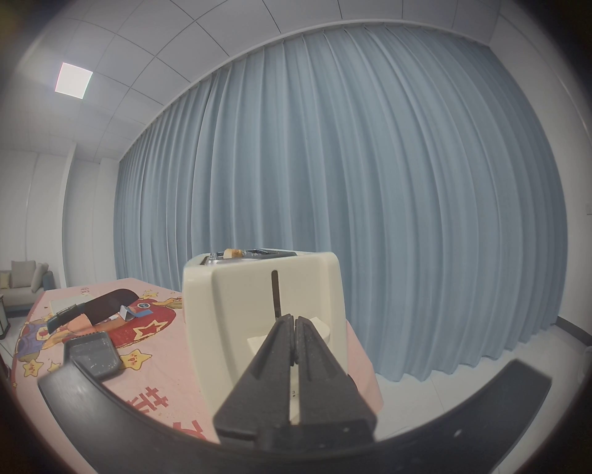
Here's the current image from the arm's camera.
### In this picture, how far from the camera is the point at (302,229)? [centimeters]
88.0 cm

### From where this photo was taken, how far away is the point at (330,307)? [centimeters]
11.4 cm

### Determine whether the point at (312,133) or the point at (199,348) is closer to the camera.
the point at (199,348)

